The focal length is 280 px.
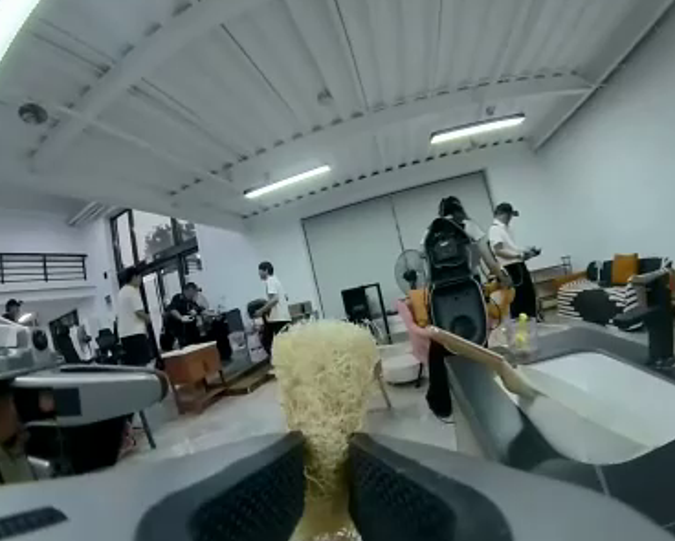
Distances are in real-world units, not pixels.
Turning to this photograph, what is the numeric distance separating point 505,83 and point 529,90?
0.941ft

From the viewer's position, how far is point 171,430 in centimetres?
234.2

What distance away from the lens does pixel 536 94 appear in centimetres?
250.3

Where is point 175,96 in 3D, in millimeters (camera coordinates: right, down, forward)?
(-1343, -1499, 1956)

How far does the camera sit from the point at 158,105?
1.980 meters

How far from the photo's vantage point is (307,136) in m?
3.140

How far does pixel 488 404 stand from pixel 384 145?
3942 mm

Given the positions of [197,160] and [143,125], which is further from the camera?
[197,160]

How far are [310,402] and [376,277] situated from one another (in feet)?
16.155

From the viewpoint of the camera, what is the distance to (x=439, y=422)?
1.730 m

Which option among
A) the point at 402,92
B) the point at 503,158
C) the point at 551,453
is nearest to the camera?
the point at 551,453

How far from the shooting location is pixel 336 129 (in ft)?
9.996

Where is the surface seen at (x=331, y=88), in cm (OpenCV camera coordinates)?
(-5.4, -173.3, 242.5)

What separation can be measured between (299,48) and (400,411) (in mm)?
2978

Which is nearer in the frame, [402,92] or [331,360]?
[331,360]

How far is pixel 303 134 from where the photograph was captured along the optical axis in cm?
313.4

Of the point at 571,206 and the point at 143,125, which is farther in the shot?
the point at 571,206

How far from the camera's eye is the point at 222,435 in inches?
83.73

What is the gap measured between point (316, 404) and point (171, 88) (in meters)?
2.700

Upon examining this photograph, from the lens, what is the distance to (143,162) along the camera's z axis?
2687 mm

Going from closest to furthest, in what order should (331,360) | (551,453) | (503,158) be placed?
1. (331,360)
2. (551,453)
3. (503,158)

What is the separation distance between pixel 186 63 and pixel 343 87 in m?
1.410

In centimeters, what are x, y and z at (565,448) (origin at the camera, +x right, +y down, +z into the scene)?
(33.1, 24.5, 28.2)
